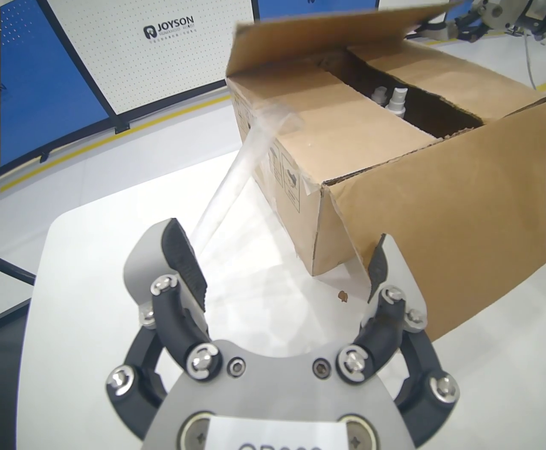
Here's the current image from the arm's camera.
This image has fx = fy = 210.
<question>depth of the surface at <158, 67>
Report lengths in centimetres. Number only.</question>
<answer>163.6</answer>
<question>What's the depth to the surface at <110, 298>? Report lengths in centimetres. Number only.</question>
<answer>27.4</answer>
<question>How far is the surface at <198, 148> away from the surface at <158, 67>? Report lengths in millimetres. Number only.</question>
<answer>884</answer>
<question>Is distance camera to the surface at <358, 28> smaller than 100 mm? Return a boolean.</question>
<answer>false</answer>
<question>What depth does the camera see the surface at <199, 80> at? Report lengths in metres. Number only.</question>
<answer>1.857</answer>
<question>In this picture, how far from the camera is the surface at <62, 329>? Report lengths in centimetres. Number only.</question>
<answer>25.4</answer>
